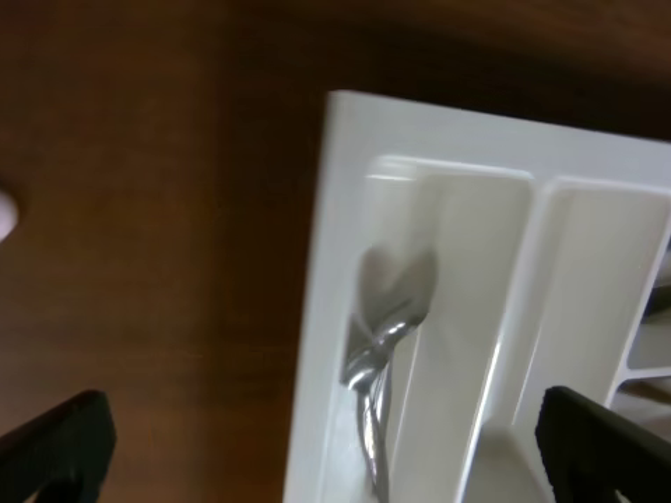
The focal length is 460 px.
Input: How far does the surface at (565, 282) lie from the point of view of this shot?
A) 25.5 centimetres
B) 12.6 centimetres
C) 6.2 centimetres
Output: A
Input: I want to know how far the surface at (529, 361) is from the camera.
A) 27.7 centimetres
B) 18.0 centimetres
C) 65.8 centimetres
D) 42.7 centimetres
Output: A
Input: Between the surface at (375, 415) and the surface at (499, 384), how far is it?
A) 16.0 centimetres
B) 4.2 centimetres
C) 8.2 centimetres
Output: C
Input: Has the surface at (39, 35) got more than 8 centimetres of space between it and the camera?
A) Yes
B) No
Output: A
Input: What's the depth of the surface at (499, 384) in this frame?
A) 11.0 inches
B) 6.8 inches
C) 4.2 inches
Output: A
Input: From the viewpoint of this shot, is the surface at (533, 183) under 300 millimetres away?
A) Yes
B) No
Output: A
